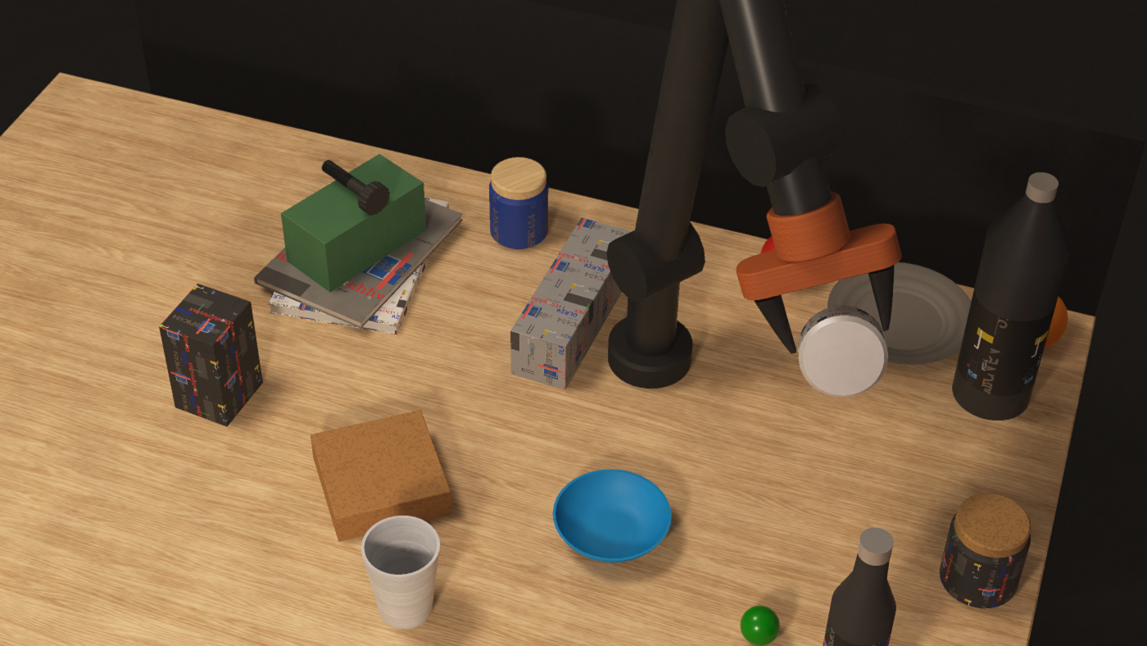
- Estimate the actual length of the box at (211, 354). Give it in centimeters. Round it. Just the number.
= 16
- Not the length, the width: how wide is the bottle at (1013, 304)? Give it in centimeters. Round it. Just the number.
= 9
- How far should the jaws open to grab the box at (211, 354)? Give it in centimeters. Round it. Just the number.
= 10
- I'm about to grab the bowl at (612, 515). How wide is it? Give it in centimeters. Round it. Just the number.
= 12
